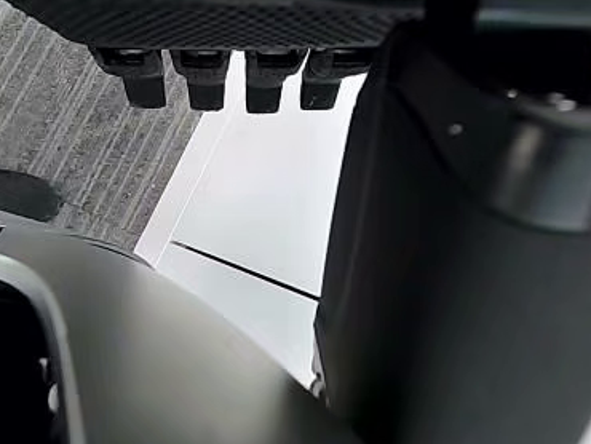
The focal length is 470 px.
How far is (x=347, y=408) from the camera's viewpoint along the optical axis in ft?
0.217

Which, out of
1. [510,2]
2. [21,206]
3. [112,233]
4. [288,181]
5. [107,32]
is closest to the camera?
[510,2]

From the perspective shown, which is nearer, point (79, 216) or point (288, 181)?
point (288, 181)

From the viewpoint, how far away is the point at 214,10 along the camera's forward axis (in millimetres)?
74

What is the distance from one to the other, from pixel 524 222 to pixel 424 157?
11 millimetres

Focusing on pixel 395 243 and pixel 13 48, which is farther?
pixel 13 48

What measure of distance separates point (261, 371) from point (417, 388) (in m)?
0.021

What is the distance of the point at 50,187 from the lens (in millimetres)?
565

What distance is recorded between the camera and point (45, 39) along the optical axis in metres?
0.534

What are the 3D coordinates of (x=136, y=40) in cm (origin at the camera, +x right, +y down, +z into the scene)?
(-3.0, -3.5, 8.6)

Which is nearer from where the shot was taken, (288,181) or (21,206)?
(288,181)

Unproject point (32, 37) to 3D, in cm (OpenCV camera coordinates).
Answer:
(-31.3, -22.1, 52.6)

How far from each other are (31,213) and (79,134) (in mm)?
114

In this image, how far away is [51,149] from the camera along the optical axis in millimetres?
560

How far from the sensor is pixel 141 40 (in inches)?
3.37

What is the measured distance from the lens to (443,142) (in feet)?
0.164

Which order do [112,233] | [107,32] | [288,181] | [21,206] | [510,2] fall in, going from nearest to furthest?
1. [510,2]
2. [107,32]
3. [288,181]
4. [21,206]
5. [112,233]

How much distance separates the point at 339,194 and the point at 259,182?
0.427m

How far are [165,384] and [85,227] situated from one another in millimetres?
602

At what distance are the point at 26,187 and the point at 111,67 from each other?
1.627ft

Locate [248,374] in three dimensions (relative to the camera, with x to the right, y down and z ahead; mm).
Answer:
(-7, 21, 66)

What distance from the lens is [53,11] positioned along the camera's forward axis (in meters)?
0.071

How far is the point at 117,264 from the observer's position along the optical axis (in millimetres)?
91
